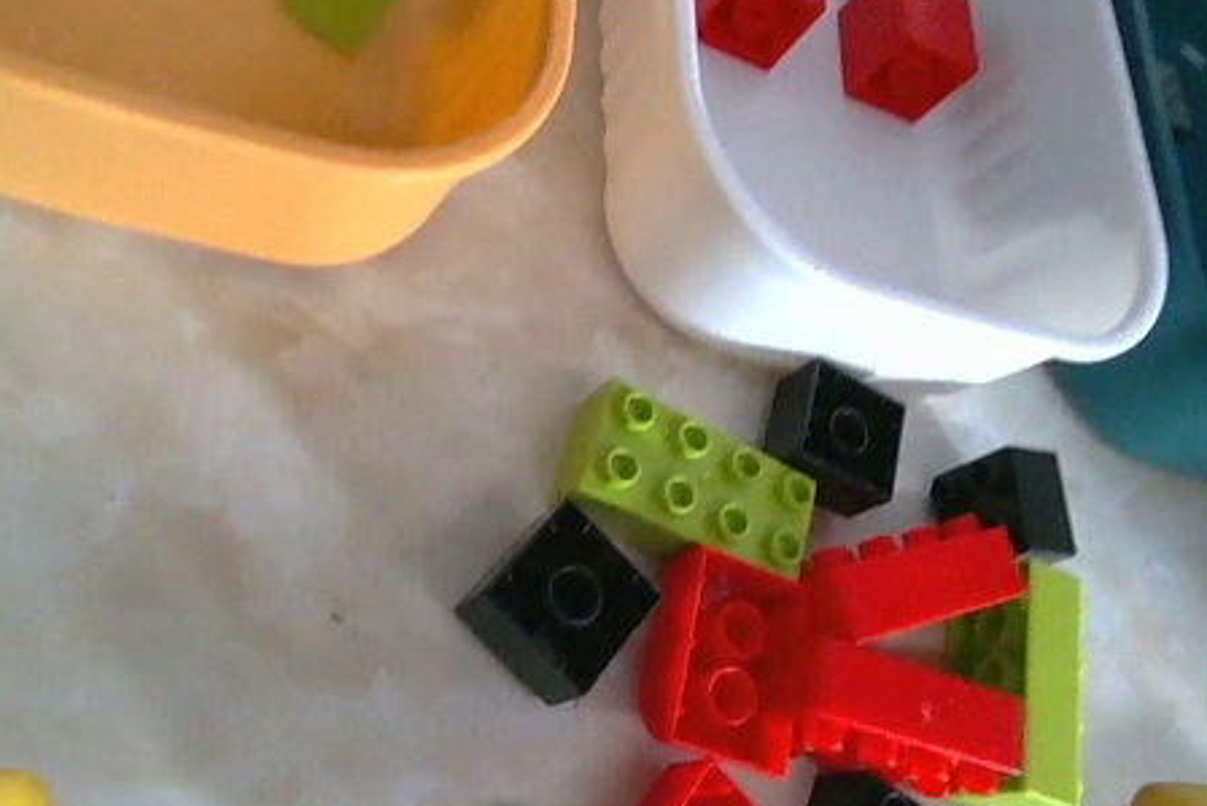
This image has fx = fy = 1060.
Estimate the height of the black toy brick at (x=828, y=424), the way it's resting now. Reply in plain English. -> I'd say 2.4cm.
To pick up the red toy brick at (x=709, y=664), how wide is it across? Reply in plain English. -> I'd estimate 3.3cm.
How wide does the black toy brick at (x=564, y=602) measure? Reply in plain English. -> Approximately 3.6cm.
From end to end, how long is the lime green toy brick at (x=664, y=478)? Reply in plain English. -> around 6.5cm
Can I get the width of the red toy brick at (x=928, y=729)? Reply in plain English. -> Looks like 3.0cm.
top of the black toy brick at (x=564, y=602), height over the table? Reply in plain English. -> Its top is 2.3cm up.
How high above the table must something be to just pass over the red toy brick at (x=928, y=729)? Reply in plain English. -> It reaches 3.2cm.
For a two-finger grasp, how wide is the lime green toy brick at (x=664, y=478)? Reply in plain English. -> Around 3.4cm, I'd say.
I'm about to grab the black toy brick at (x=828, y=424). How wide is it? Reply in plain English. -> roughly 3.7cm
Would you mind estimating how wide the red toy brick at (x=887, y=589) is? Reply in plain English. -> roughly 2.4cm
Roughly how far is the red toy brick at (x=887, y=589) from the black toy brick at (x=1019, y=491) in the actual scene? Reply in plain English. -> The distance is about 6.1cm.
